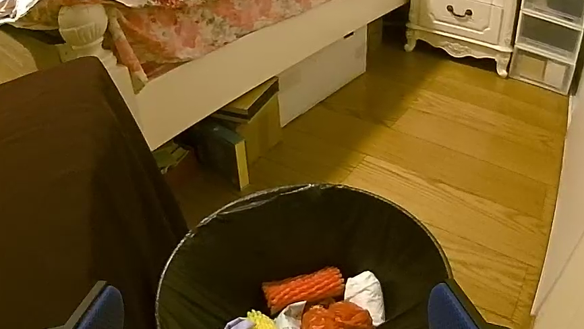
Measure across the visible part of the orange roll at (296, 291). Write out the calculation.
Actual size ≈ 8.9 cm
Edges: (265, 300), (344, 280)
Size in the image = √((344 − 265)² + (300 − 280)²) = 81 px
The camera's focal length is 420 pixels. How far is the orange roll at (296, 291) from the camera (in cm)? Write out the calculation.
Distance = focal length × actual size ÷ size in the image = 420 × 8.9 ÷ 81 = 46.1 cm
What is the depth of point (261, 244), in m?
0.453
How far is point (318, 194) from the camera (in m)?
0.450
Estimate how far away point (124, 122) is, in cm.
49.3
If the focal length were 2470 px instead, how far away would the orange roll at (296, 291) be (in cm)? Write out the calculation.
Distance = focal length × actual size ÷ size in the image = 2470 × 8.9 ÷ 81 = 271.4 cm
